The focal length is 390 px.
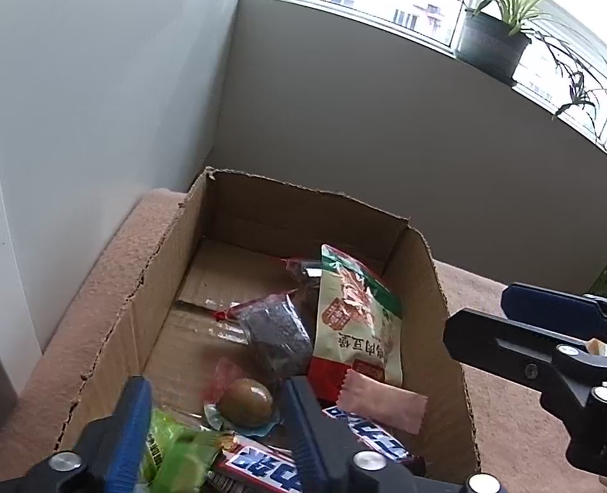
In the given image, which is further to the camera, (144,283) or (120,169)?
(120,169)

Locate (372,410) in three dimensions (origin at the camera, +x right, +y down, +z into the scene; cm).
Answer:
(3.9, 8.3, 19.1)

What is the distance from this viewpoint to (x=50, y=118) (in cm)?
15.6

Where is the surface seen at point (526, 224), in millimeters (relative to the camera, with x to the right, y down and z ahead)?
(537, -63, 831)

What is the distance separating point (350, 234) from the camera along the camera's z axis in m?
0.304

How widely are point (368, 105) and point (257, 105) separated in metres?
0.207

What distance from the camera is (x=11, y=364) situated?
0.477 feet

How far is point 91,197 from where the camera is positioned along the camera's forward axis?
9.19 inches

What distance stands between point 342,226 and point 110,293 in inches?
6.92

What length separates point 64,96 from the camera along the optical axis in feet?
0.536

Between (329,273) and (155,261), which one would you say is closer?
(155,261)

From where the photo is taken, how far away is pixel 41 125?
14.9 centimetres

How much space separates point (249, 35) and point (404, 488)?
71.2 cm

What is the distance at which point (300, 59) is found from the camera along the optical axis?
0.657 meters

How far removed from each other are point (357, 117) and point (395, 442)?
64.2 centimetres

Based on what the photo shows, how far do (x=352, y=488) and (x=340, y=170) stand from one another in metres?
0.740

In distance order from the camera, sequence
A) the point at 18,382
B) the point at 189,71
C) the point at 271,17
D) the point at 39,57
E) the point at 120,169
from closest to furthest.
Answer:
the point at 39,57, the point at 18,382, the point at 120,169, the point at 189,71, the point at 271,17

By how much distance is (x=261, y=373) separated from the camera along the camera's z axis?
0.716 ft

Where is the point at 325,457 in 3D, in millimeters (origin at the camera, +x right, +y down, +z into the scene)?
(6, 45, 76)

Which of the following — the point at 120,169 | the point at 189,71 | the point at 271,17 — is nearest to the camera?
the point at 120,169

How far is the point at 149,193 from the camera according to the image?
0.359 metres

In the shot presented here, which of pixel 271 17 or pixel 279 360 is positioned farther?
pixel 271 17

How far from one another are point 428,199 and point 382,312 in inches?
24.13
